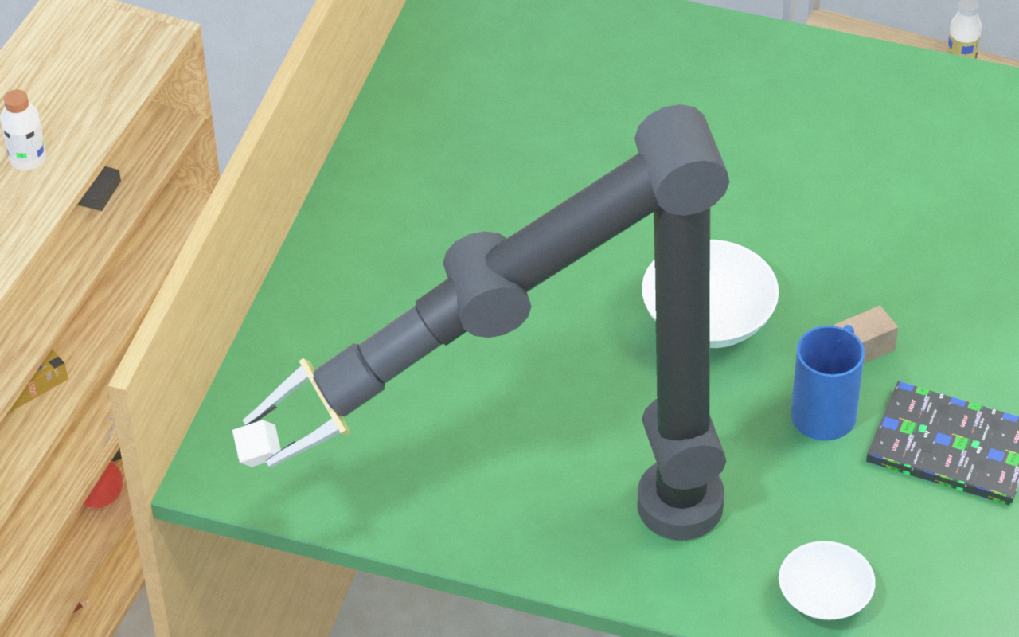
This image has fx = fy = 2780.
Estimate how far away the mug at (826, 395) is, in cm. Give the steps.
Real span: about 13.4 cm
Edges: (822, 440), (833, 326)
Span in the image = sqrt((833 - 822)^2 + (440 - 326)^2) = 115 px
Depth = focal length * real span / span in the image = 2780 * 13.4 / 115 = 323.9 cm
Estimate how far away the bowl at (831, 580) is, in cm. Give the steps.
Real span: about 10.4 cm
Edges: (779, 580), (874, 580)
Span in the image = 874 - 779 = 95 px
Depth = focal length * real span / span in the image = 2780 * 10.4 / 95 = 304.3 cm
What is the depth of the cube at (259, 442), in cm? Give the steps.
Real span: about 4.3 cm
Edges: (236, 448), (277, 438)
Span in the image = sqrt((277 - 236)^2 + (448 - 438)^2) = 42 px
Depth = focal length * real span / span in the image = 2780 * 4.3 / 42 = 284.6 cm
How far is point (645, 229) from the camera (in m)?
3.44
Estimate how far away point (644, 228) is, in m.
3.44
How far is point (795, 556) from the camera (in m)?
3.07
